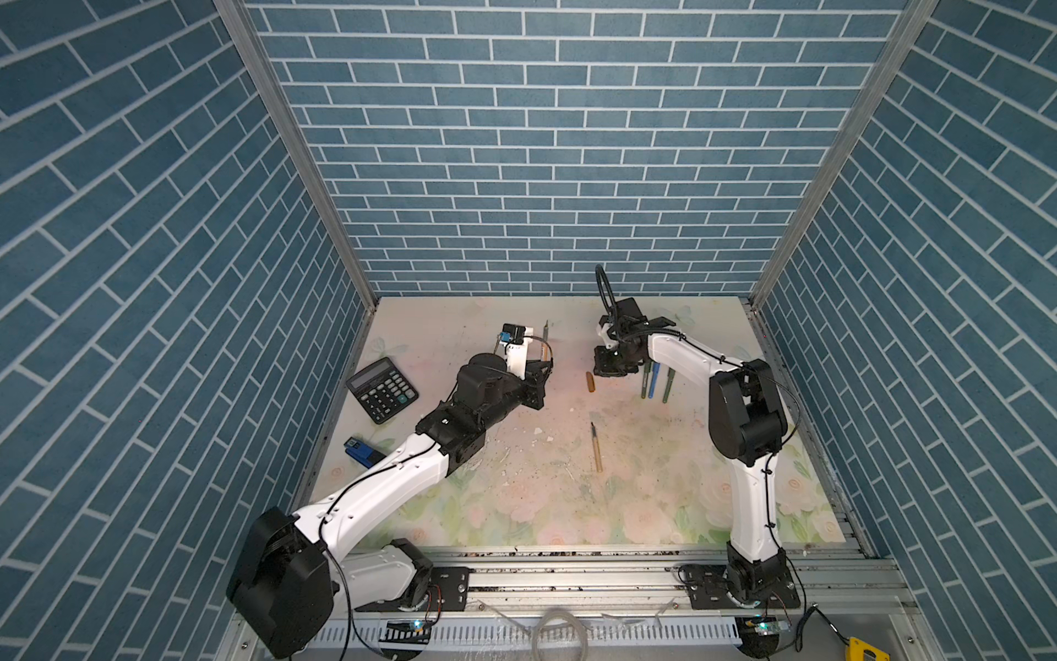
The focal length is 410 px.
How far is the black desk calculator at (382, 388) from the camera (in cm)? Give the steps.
Physical size ≈ 12.0 cm
Opposite edges: (361, 404), (402, 373)
Apparent size = √((402 - 361)² + (404 - 373)²) = 51 px
Depth = focal length · physical size / apparent size = 410 · 12.0 / 51 = 96.5 cm
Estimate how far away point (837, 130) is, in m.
0.890
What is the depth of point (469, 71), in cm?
79.5
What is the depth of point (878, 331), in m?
0.815
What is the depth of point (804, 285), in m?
1.058
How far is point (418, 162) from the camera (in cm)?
93.9
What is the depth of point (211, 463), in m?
0.675
